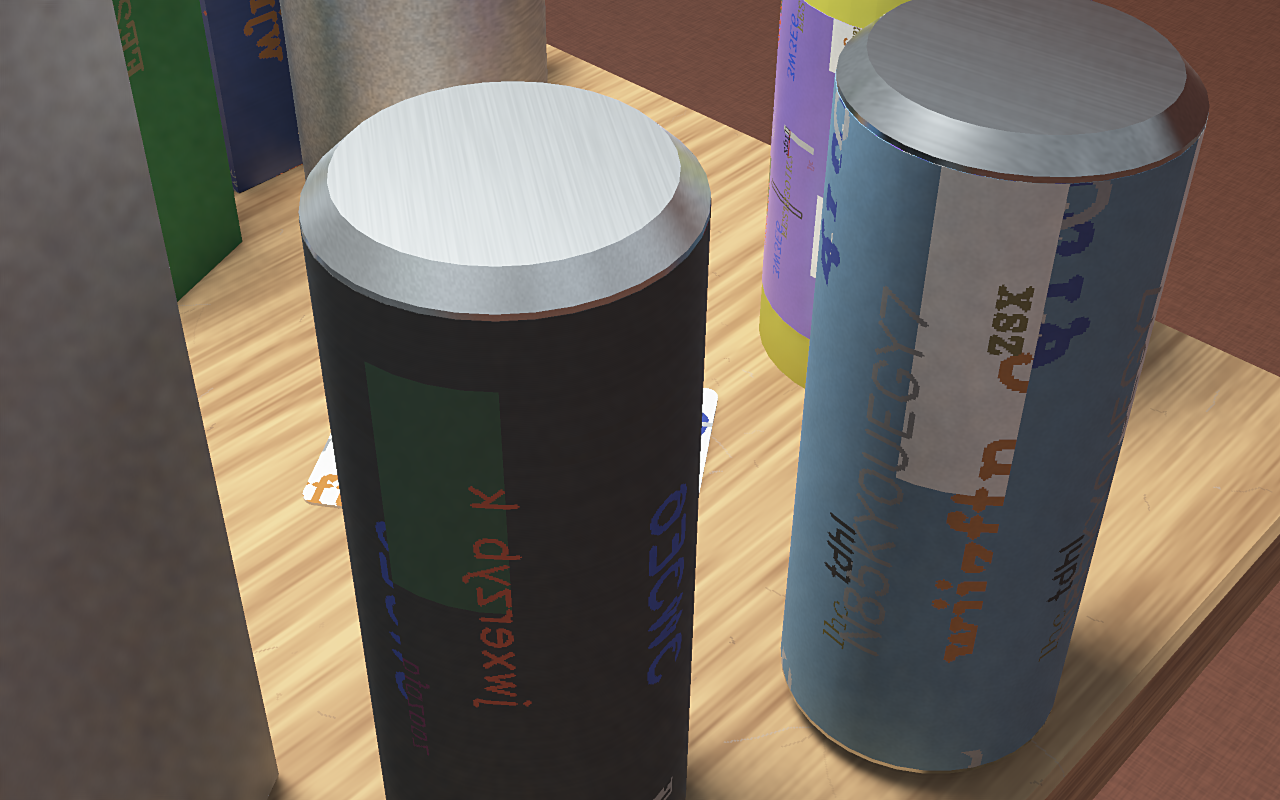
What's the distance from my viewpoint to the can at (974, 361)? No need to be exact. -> About 23 centimeters
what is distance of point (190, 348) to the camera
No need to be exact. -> About 39 centimeters
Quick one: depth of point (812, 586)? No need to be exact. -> About 28 centimeters
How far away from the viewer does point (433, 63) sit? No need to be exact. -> About 39 centimeters
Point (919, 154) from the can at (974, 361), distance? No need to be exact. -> About 3 centimeters
